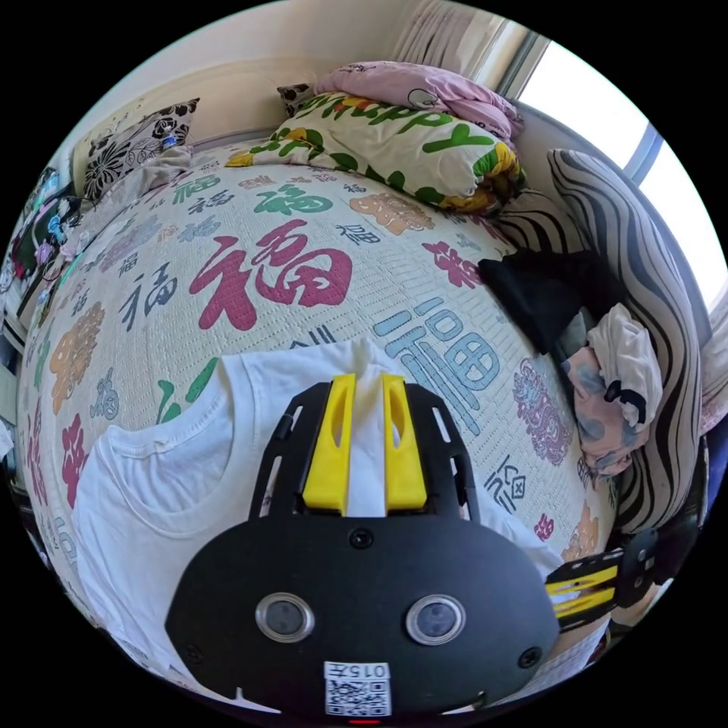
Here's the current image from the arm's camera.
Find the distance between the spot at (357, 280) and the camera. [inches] 10.2 inches
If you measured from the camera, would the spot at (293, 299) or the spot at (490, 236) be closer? The spot at (293, 299)
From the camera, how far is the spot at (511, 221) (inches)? 18.0 inches
